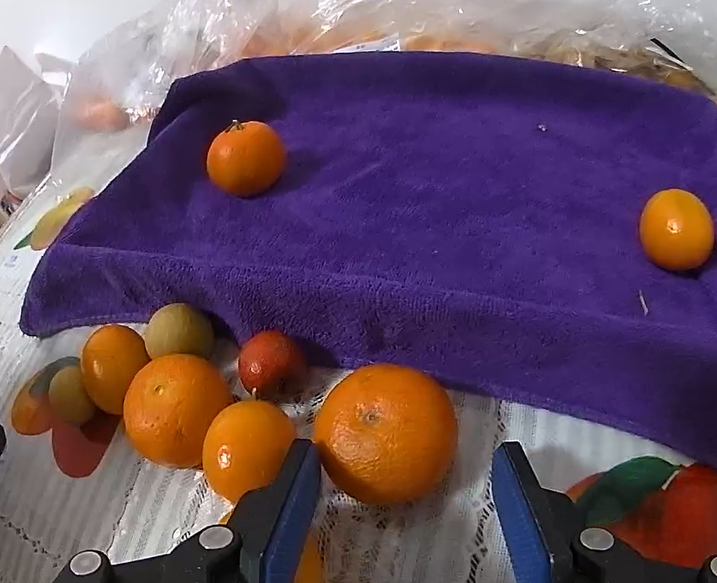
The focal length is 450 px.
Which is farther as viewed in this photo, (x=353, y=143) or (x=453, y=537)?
(x=353, y=143)

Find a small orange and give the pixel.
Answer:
[677, 229]

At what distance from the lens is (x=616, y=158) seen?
0.215 m

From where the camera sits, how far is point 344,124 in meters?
0.274

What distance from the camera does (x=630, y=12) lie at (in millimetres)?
214

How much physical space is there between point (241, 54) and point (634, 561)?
1.209ft

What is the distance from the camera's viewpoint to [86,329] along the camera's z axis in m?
0.201

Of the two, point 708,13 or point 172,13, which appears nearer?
point 708,13

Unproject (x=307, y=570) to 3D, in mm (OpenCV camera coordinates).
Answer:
(-15, 71, 100)

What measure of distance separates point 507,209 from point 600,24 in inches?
7.01

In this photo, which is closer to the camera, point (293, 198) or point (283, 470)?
point (283, 470)

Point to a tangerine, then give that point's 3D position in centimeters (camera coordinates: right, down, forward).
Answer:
[245,159], at (-5.7, -6.7, 21.7)

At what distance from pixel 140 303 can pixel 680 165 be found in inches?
11.34

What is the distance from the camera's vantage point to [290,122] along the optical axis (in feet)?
0.954

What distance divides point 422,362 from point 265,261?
0.091 m

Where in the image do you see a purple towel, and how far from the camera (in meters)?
(469, 220), 0.195 meters

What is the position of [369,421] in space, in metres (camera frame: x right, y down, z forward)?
(0.003, 0.034, 0.114)

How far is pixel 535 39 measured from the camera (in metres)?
0.259

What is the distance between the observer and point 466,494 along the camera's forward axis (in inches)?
4.81

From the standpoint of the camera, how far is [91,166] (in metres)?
0.333
